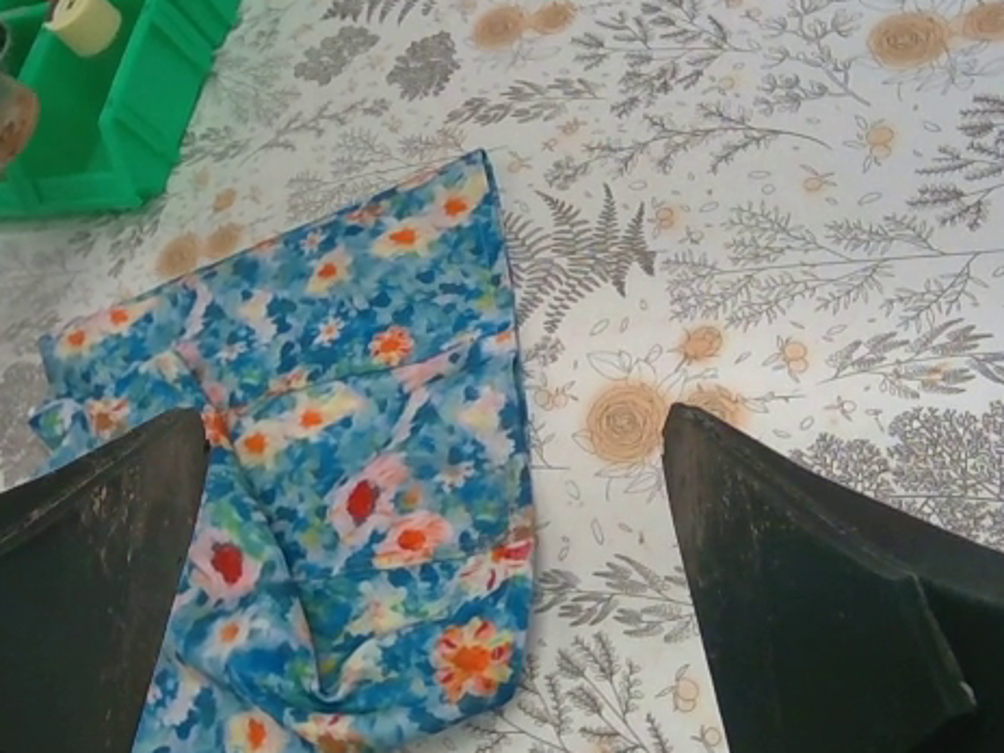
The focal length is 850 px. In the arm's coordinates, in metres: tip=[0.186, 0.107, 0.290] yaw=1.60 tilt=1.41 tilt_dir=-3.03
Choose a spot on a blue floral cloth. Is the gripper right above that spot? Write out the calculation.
Blue floral cloth: at (349, 617)
Where the gripper would land: (703, 651)
Gap right in the picture ≈ -0.174 m
Gap up in the picture ≈ 0.025 m
Picture right, in the arm's axes = (cos(yaw), sin(yaw)) = (cos(1.60), sin(1.60)) = (-0.029, 1.000)
Picture up, in the arm's axes = (-sin(yaw), cos(yaw)) = (-1.000, -0.029)
Move = gap right · picture right + gap up · picture up = -0.174 · (-0.029, 1.000) + 0.025 · (-1.000, -0.029) = (-0.020, -0.175) m
New position = tip + move = (0.186, 0.107) + (-0.020, -0.175) = (0.166, -0.068) m
Length of the move = √((-0.020)² + (-0.175)²) = 0.176 m
Lined up (within 0.02 m)? 0.176 ≥ 0.02, so no
